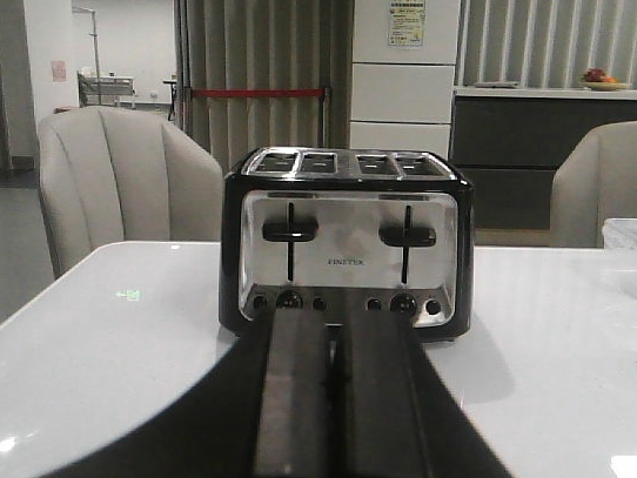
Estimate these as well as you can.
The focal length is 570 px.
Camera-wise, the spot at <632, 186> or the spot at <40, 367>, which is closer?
In the comparison between the spot at <632, 186> and the spot at <40, 367>, the closer to the camera is the spot at <40, 367>.
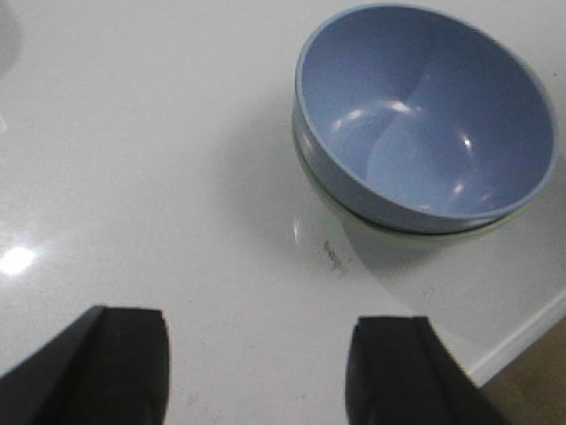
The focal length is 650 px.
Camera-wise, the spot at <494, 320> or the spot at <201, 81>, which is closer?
In the comparison between the spot at <494, 320> and the spot at <201, 81>, the closer to the camera is the spot at <494, 320>.
